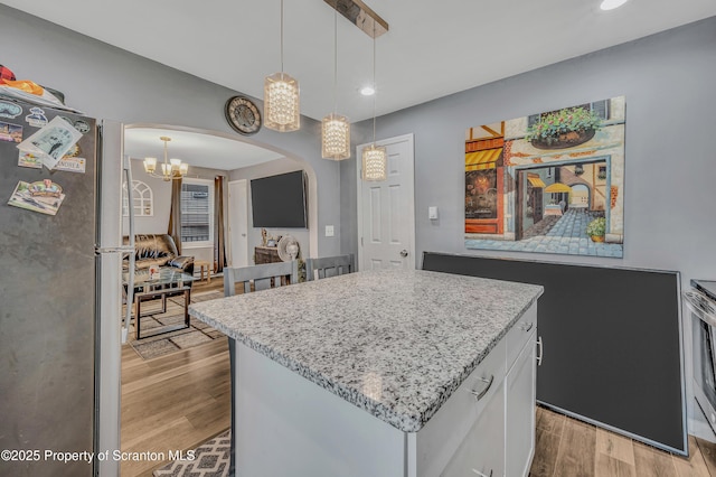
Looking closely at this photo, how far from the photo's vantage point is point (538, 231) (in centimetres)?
234

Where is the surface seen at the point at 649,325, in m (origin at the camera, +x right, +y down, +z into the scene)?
(1.77, 0.53, 1.82)

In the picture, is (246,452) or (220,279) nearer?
(246,452)

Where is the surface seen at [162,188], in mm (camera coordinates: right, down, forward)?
(-4007, -1022, 6141)

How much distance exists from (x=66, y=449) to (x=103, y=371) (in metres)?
0.30

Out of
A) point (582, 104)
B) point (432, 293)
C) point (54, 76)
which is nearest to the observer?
point (432, 293)

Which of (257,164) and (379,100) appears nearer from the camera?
(379,100)

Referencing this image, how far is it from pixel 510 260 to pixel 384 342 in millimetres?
1944

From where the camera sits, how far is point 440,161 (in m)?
2.89

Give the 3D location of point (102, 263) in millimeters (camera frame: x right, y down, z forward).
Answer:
(-1137, 112, 1331)

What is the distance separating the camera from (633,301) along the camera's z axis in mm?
1892

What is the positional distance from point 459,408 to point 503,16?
2.04 metres

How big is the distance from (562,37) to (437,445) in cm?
244

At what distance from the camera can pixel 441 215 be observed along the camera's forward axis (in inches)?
114

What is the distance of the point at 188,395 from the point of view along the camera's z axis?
7.29 feet

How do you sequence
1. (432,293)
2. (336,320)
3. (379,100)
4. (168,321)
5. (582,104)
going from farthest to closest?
(168,321)
(379,100)
(582,104)
(432,293)
(336,320)

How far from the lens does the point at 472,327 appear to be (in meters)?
0.98

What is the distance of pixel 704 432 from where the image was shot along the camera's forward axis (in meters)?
1.80

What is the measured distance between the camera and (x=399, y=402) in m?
0.57

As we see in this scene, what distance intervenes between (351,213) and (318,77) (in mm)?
1625

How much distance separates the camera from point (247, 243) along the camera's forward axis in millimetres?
6375

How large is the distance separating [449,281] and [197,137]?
4067 millimetres

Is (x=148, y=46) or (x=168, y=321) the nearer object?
(x=148, y=46)
